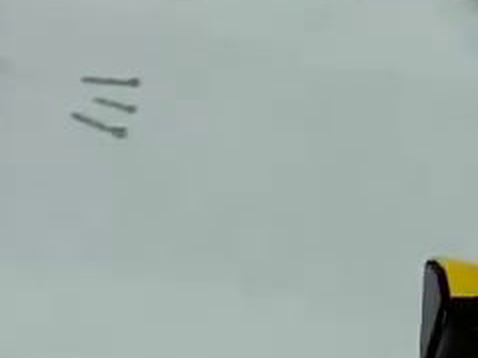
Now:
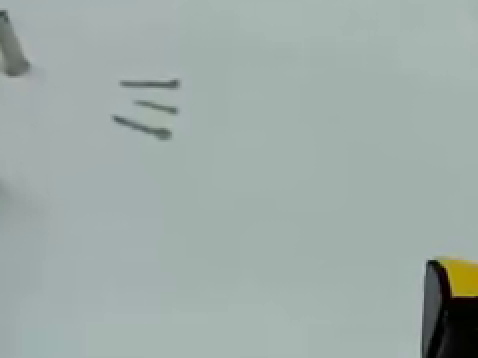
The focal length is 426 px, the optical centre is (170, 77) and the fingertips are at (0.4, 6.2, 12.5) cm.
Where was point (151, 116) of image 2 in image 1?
[109, 114]
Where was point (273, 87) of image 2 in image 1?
[234, 88]
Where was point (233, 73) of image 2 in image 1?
[195, 73]
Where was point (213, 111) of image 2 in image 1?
[177, 109]
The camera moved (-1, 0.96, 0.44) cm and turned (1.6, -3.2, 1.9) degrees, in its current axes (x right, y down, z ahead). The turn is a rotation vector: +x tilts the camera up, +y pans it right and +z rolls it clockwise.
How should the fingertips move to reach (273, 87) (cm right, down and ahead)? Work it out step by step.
Match in image 1: (234, 88)
Lens distortion: small
Without the rotation = (234, 88) rotated by (-1.6, 3.2, -1.9) degrees = (259, 98)
Parallax in x = 259 - 273 = -14 px
Pixels from centre = 259 - 170 = 89 px
Depth = (focal length * move right - pixels from centre * move ahead) / parallax = (426 * (-1) - 89 * 0.44) / (-14) = (-426 - 39.16) / (-14) = -465.16 / (-14) = 33.2 cm
Right of the camera: about 8.2 cm
Down from the camera: about 0.7 cm
From the fingertips = (right, down, depth) - fingertips = (8.2, 0.7, 33.2) - (0.4, 6.2, 12.5) = (7.8, -5.5, 20.7) cm
If I closed now, would that point be between the fingertips? no
